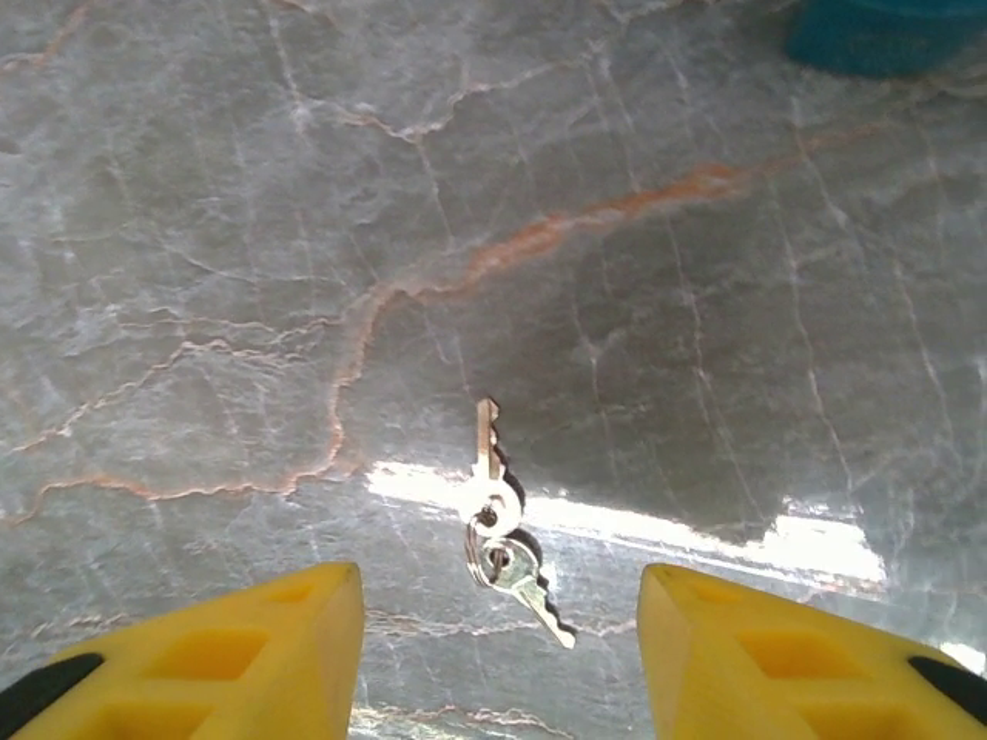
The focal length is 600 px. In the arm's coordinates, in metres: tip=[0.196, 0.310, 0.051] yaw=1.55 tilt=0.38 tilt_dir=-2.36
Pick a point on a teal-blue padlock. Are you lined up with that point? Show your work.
Teal-blue padlock: pixel (887, 30)
Where the gripper would land: (551, 497)
Gap right in the image ≈ 0.053 m
Gap up in the image ≈ 0.086 m
Image right, in the arm's axes = (cos(yaw), sin(yaw)) = (cos(1.55), sin(1.55)) = (0.021, 1.000)
Image up, in the arm's axes = (-sin(yaw), cos(yaw)) = (-1.000, 0.021)
Move = gap right * image right + gap up * image up = 0.053 * (0.021, 1.000) + 0.086 * (-1.000, 0.021) = (-0.085, 0.055) m
Target = tip + move = (0.196, 0.310) + (-0.085, 0.055) = (0.111, 0.365) m
Length of the move = sqrt((-0.085)^2 + 0.055^2) = 0.101 m
Lined up (within 0.02 m)? 0.101 >= 0.02, so no
